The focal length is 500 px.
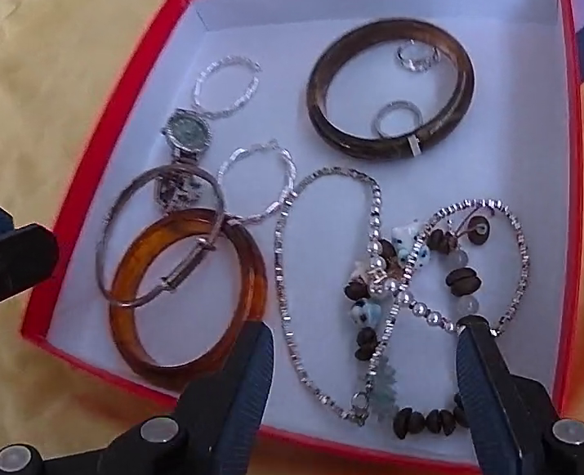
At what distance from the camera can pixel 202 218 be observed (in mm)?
217

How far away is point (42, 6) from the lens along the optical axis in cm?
38.3

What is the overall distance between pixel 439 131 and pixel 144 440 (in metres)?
0.162

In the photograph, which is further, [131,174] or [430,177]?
[131,174]

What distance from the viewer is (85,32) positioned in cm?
33.1

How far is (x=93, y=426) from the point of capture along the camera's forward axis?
0.188 m

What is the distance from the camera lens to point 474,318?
0.524 ft

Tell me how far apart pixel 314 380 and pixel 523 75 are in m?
0.151

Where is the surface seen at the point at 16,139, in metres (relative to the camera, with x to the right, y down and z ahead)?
(-0.191, -0.063, 0.305)

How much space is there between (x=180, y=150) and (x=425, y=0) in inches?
5.48

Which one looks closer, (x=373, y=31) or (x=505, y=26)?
(x=505, y=26)

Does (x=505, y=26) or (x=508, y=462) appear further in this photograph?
(x=505, y=26)

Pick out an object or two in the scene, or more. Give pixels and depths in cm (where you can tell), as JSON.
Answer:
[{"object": "silver chain", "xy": [284, 293]}, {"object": "watch", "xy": [186, 132], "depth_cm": 24.0}, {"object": "dark brown bangle", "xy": [319, 105]}, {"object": "amber bangle", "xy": [125, 327]}]

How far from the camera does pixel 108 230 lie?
0.231 m

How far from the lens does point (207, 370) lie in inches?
7.22

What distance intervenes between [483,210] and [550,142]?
4.0 centimetres

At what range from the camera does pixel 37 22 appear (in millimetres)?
371

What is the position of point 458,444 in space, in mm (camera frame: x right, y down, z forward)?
(51, 67, 146)
